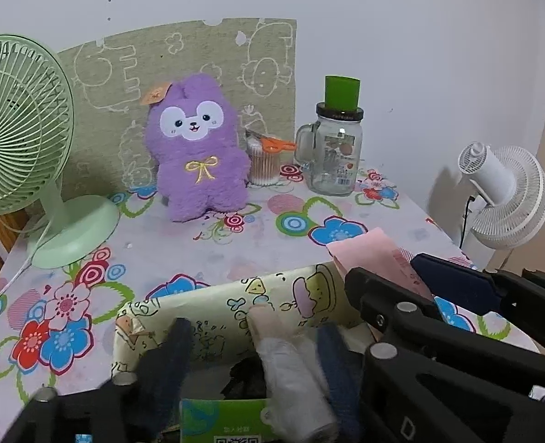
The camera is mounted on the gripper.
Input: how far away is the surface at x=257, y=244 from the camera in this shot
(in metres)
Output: The camera is 0.355 m from the surface at x=257, y=244.
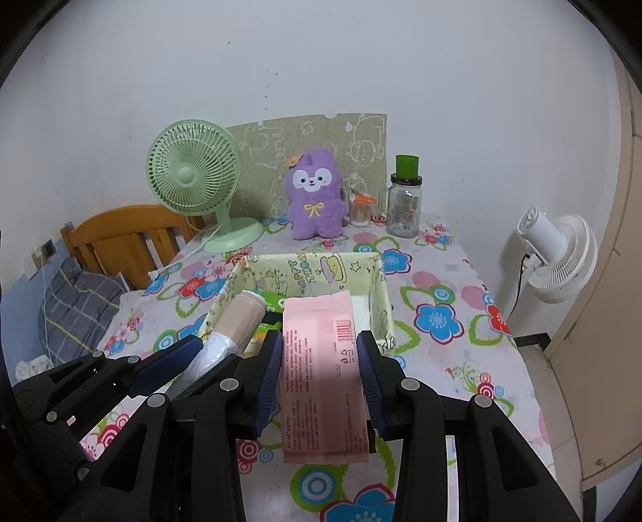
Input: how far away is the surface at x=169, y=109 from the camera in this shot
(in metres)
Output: The camera is 0.508 m from the surface at x=169, y=109.
